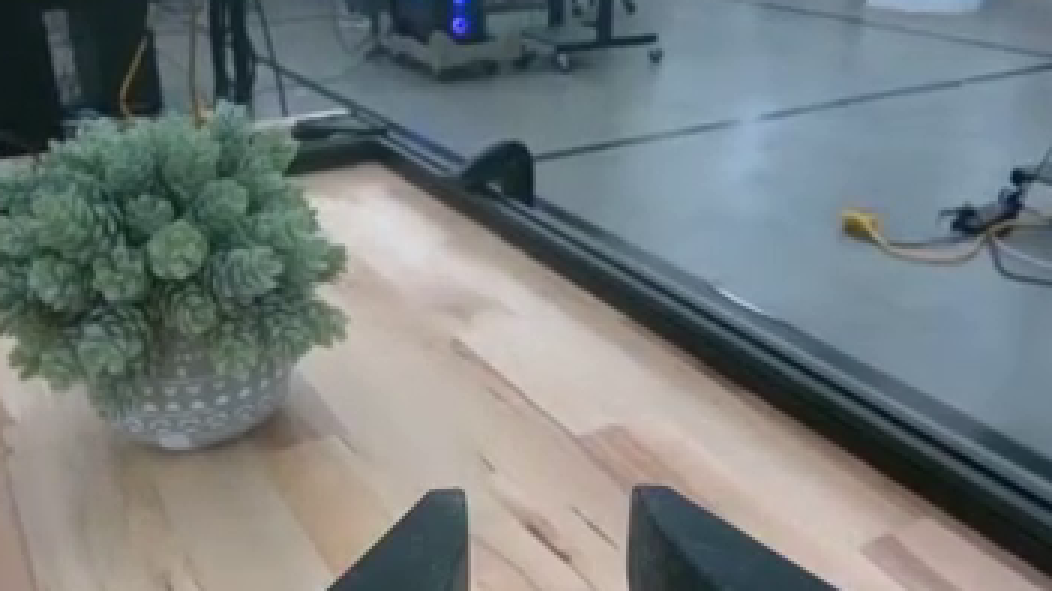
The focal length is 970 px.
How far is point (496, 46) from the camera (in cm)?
454.8
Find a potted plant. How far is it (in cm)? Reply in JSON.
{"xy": [148, 259], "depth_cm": 35.4}
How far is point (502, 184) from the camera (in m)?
0.713
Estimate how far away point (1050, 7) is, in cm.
532.0
